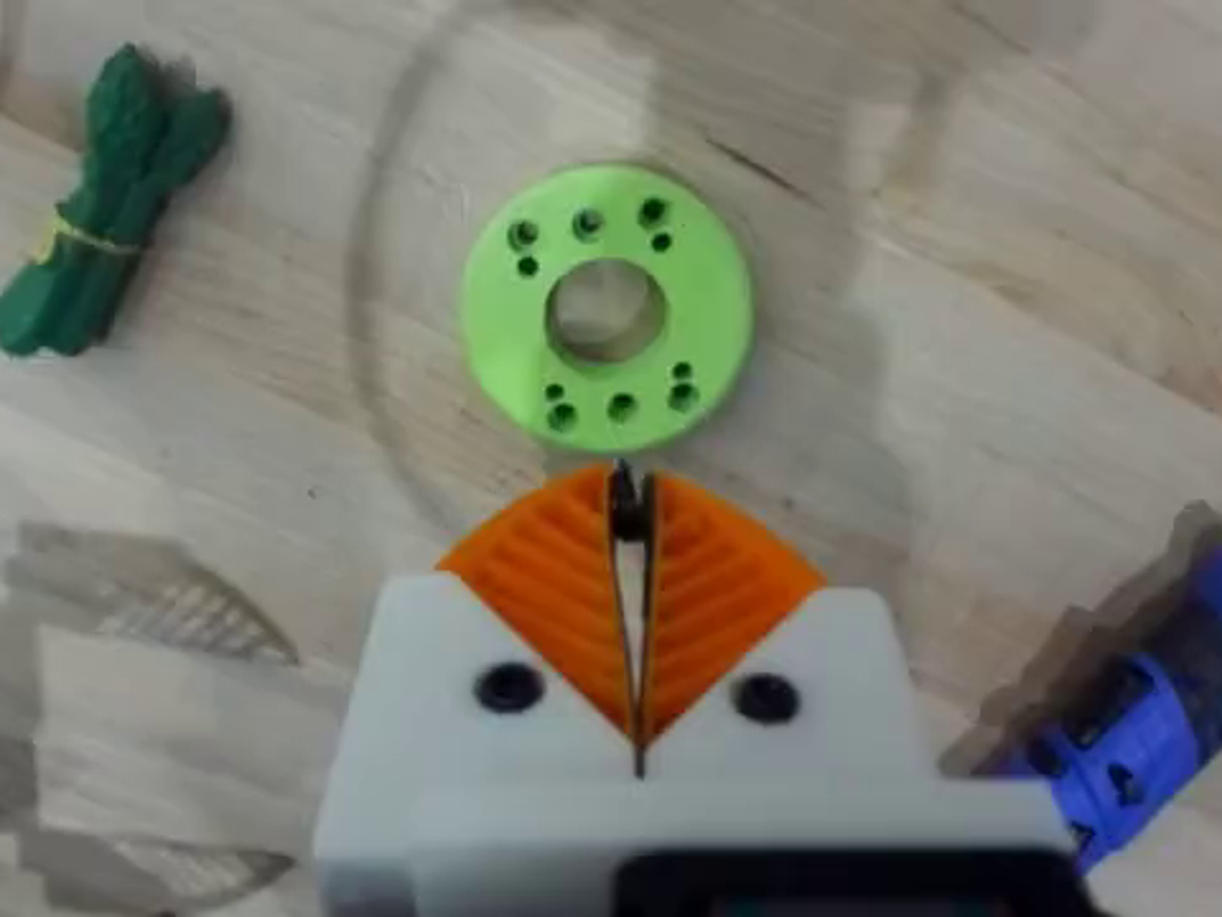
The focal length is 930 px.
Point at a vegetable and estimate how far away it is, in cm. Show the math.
Position in the image: (100, 197)
Edges: (25, 355), (185, 67)
Span in pixels = sqrt((185 - 25)**2 + (355 - 67)**2) = 329 px
Physical span ~ 9.8 cm
Distance = focal length * physical span / span in pixels = 930 * 9.8 / 329 = 27.7 cm
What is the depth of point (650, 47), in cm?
27.0
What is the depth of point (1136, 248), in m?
0.29
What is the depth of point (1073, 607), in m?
0.34
